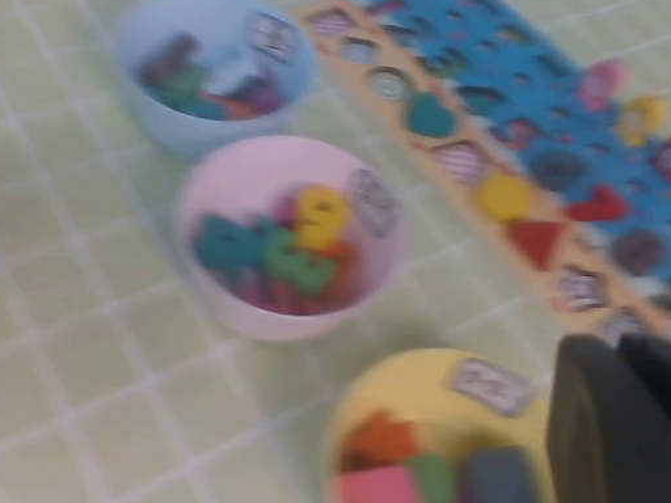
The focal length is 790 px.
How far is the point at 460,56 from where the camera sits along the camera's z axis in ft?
1.958

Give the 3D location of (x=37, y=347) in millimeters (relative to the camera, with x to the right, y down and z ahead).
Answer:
(-146, 47, 385)

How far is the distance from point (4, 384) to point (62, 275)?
0.066 metres

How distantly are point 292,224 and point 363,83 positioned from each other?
6.04 inches

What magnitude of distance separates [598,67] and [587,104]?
0.027 m

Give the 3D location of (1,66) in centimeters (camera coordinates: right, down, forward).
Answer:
(-20.9, -11.7, 49.3)

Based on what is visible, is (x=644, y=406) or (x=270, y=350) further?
(x=270, y=350)

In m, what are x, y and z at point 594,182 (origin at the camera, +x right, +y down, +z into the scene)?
(0.174, -0.047, 0.543)

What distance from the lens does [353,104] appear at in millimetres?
543

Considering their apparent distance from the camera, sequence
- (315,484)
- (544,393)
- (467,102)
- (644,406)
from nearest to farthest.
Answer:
(644,406)
(315,484)
(544,393)
(467,102)

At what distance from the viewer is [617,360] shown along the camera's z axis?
104mm

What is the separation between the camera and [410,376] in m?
0.393

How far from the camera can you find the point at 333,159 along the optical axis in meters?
0.456

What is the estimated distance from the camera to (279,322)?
15.19 inches

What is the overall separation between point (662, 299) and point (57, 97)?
0.392 m

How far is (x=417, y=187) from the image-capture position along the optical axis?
50.8 cm

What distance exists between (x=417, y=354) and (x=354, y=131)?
0.192m

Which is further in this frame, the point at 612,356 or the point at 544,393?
the point at 544,393

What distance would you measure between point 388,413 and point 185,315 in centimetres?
11.7

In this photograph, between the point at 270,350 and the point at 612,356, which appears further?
the point at 270,350

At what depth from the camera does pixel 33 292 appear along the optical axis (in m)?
0.402

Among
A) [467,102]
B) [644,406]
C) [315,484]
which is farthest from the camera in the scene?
[467,102]

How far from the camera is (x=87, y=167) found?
459 millimetres
